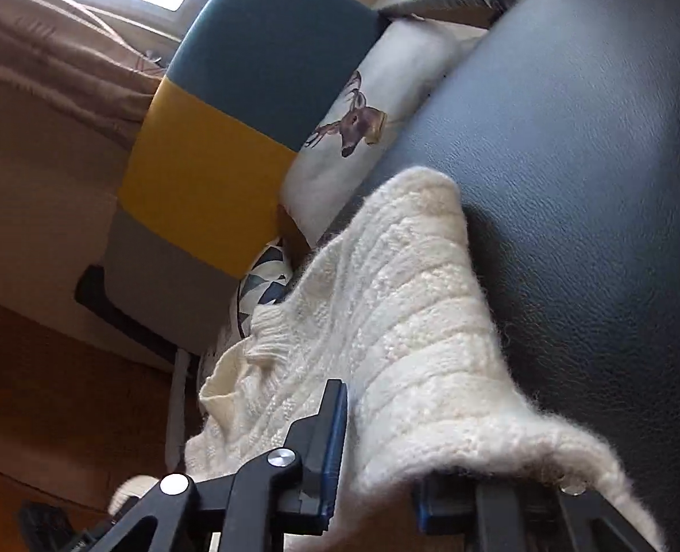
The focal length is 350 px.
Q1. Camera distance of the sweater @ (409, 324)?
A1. 117 millimetres

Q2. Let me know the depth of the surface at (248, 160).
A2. 805 millimetres

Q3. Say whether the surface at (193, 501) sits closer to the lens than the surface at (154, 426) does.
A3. yes

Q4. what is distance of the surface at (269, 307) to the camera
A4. 305 millimetres

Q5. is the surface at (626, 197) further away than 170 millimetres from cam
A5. no

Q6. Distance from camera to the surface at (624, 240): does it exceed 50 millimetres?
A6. yes

